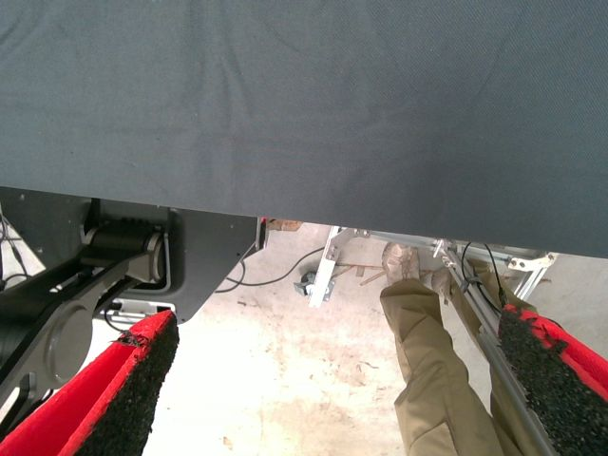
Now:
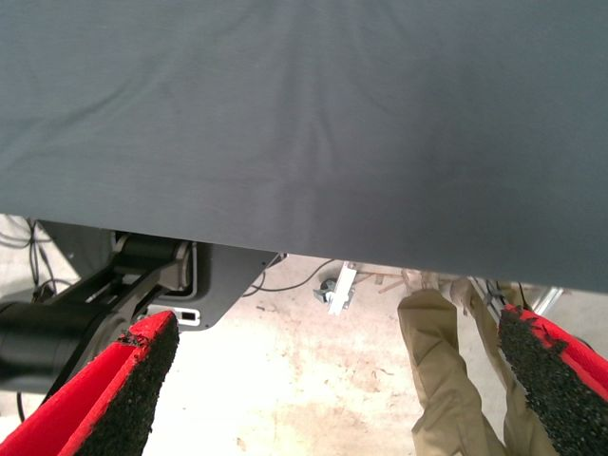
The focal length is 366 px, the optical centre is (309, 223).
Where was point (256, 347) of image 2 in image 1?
[238, 343]
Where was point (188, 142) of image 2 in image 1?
[92, 89]
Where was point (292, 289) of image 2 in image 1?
[272, 283]
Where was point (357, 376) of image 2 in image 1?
[342, 370]
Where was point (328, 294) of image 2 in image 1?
[308, 286]
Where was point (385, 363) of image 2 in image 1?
[369, 356]
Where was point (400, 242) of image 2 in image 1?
[326, 196]
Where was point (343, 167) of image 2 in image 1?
[258, 114]
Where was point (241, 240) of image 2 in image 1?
[161, 198]
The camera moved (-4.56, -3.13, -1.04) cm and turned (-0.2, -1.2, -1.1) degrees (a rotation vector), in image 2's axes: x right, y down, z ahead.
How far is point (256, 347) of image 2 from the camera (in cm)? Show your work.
Same point in image 1: (238, 343)
Lens distortion: small
Corrected for the turn = (238, 343) rotated by (0.2, 1.2, 1.1) degrees = (244, 340)
Shift in x = 244 - 256 = -12 px
Pixels from centre = 244 - 309 = -65 px
Depth = (focal length · move right - pixels from centre · move ahead) / shift = (366 · (-4.56) - (-65) · (-1.04)) / (-12) = (-1668.96 - 67.6) / (-12) = -1736.56 / (-12) = 144.7 cm
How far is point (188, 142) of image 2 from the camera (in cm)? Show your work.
Same point in image 1: (92, 89)
Lens distortion: small
Corrected for the turn = (92, 89) rotated by (0.2, 1.2, 1.1) degrees = (105, 85)
Shift in x = 105 - 188 = -83 px
Pixels from centre = 105 - 309 = -204 px
Depth = (focal length · move right - pixels from centre · move ahead) / shift = (366 · (-4.56) - (-204) · (-1.04)) / (-83) = (-1668.96 - 212.16) / (-83) = -1881.12 / (-83) = 22.7 cm
